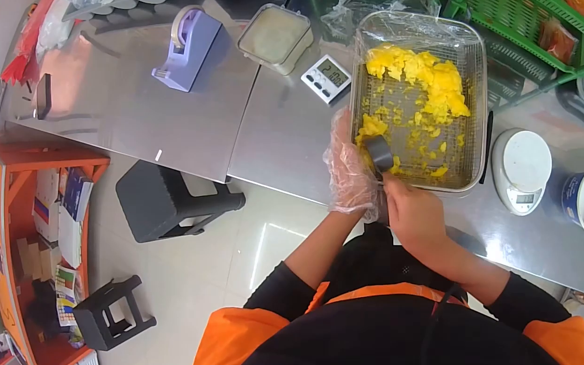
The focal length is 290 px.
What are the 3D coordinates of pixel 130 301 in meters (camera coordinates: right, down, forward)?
(-1.074, 0.688, 1.528)

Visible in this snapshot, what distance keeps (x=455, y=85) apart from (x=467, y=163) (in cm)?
13.2

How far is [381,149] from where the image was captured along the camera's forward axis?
1.328 ft

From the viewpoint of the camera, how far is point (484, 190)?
42.2cm

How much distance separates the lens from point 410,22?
1.273ft

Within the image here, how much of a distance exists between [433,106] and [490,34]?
0.772 feet

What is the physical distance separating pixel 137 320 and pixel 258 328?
5.689ft

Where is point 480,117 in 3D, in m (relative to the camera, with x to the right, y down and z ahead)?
(0.283, -0.113, 0.372)

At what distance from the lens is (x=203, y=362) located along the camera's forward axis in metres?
0.271

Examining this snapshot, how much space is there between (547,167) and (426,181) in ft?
0.780

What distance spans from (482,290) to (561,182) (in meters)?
0.337

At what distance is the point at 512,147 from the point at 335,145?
11.82 inches

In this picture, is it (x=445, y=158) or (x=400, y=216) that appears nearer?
(x=400, y=216)

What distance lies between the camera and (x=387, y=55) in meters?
0.409

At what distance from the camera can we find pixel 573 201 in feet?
1.087

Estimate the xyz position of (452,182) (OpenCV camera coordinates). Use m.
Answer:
(0.259, -0.007, 0.421)

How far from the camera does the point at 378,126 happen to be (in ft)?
1.434

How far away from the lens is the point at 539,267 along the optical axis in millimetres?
395

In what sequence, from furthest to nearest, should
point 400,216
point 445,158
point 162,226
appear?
point 162,226, point 445,158, point 400,216

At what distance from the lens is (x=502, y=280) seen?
0.270 metres

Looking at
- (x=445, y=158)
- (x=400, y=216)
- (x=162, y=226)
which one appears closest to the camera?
(x=400, y=216)
